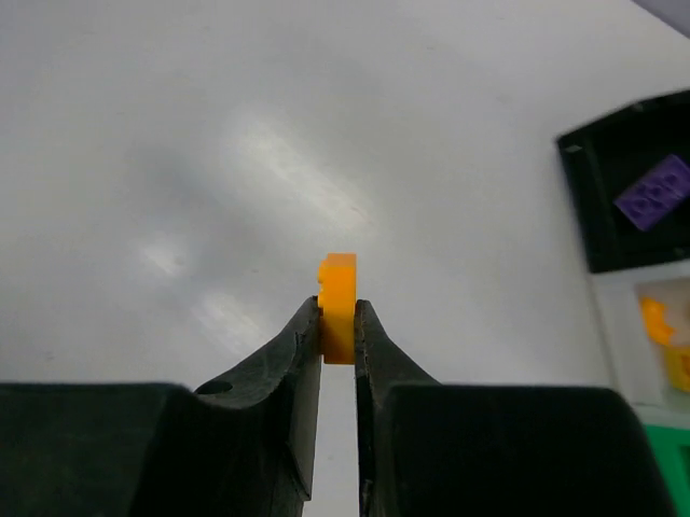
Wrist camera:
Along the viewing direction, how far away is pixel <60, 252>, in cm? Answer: 42.5 centimetres
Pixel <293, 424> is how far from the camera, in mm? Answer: 83 millimetres
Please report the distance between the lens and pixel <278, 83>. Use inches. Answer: 16.3 inches
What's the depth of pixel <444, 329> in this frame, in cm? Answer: 38.2 centimetres
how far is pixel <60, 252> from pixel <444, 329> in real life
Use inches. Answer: 15.3 inches
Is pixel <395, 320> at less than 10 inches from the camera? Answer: No
